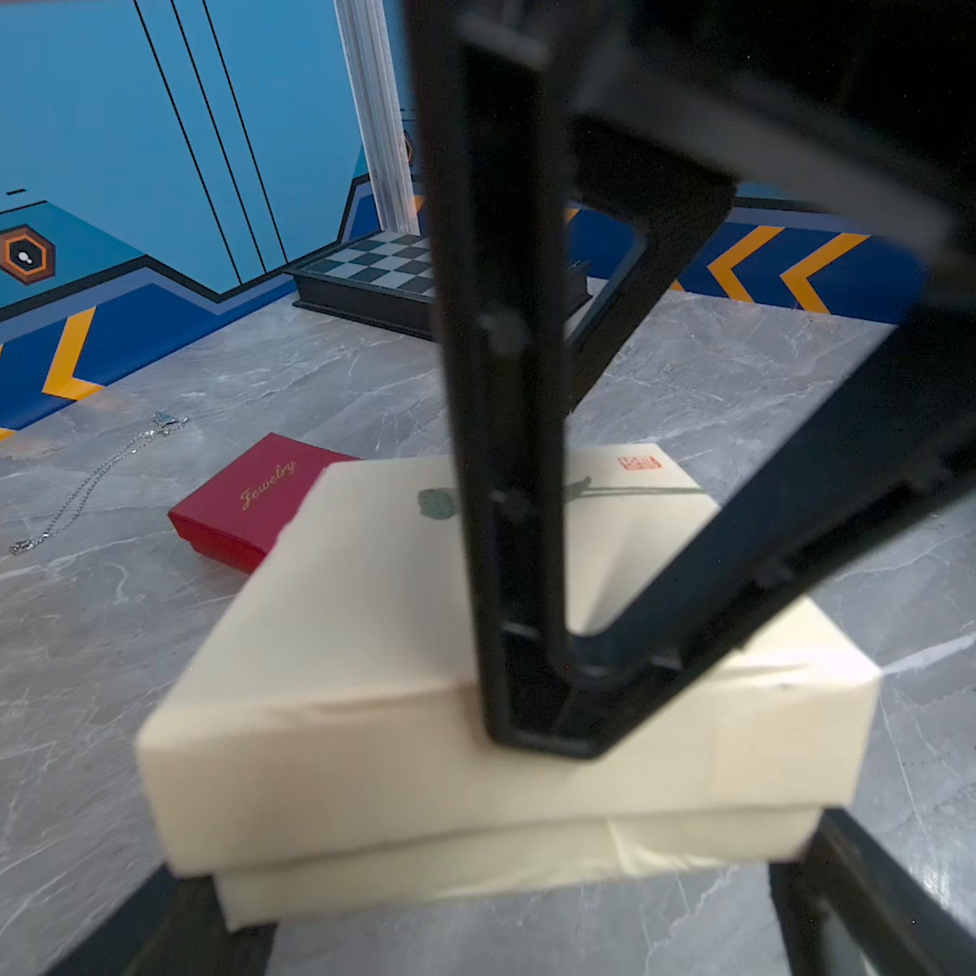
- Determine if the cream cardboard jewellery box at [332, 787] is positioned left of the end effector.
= yes
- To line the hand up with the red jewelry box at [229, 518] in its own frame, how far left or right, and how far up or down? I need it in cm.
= left 17.7 and down 7.8
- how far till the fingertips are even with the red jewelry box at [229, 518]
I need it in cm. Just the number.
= 21.5
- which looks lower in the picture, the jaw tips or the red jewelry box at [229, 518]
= the jaw tips
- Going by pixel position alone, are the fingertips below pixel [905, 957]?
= no
